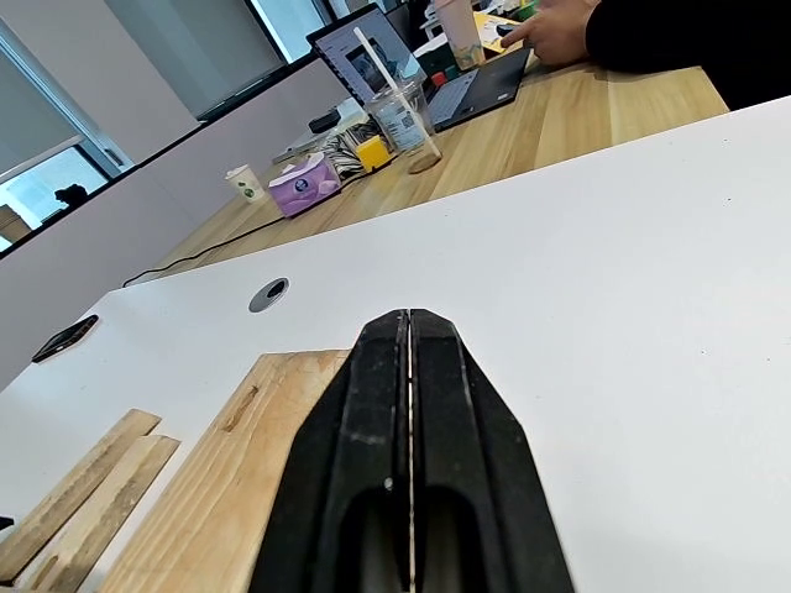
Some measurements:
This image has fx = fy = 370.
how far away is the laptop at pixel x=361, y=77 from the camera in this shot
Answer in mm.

It's roughly 782 mm from the lens.

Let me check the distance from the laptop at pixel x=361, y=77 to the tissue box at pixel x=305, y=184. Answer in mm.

The distance is about 273 mm.

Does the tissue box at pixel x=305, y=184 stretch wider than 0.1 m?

No.

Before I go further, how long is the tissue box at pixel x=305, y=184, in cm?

I make the tissue box at pixel x=305, y=184 about 12.8 cm.

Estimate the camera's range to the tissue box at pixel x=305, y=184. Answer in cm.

Somewhere near 71.4 cm.

